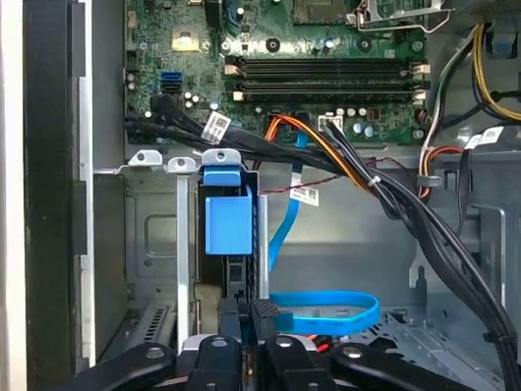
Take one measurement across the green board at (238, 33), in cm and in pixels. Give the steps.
Actual size ~ 24.1 cm
Edges: (126, 32), (422, 35)
Apparent size = sqrt((422 - 126)**2 + (35 - 32)**2) = 296 px
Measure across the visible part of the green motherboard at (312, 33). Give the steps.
Actual size ~ 24.2 cm
Edges: (127, 31), (423, 35)
Apparent size = sqrt((423 - 127)**2 + (35 - 31)**2) = 296 px
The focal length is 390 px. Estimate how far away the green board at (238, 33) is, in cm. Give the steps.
Distance from the camera = focal length * actual size / apparent size = 390 * 24.1 / 296 = 31.8 cm
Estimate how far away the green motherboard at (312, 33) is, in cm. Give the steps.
Distance from the camera = focal length * actual size / apparent size = 390 * 24.2 / 296 = 31.9 cm
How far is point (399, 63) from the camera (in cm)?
31.0
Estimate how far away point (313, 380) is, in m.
0.091
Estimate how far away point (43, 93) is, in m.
0.159
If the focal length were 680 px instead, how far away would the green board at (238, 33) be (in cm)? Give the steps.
Distance from the camera = focal length * actual size / apparent size = 680 * 24.1 / 296 = 55.4 cm
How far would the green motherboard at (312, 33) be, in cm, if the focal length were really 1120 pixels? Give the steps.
Distance from the camera = focal length * actual size / apparent size = 1120 * 24.2 / 296 = 91.6 cm
